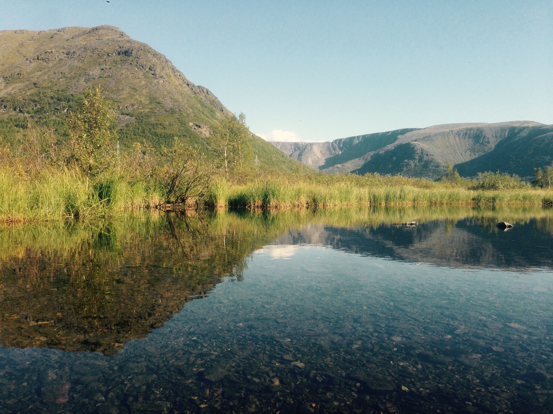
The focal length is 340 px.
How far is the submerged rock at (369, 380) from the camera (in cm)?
274.4
